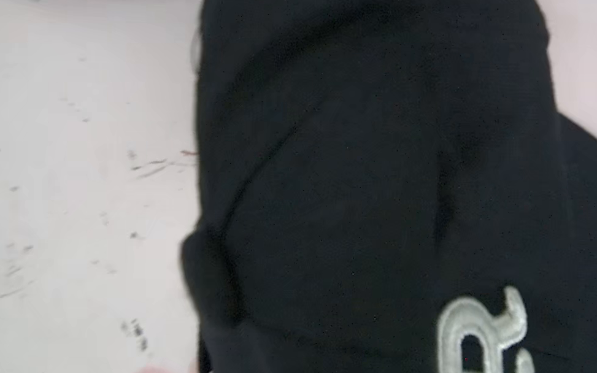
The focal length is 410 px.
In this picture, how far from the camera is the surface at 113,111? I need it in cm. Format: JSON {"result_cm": 17.5}
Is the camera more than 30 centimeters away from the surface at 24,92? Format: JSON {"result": false}
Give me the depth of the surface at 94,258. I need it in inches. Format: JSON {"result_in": 7.3}
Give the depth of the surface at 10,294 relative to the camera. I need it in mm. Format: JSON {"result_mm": 191}
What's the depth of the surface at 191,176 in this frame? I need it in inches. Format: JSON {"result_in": 7.0}
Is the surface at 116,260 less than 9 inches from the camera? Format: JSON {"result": true}
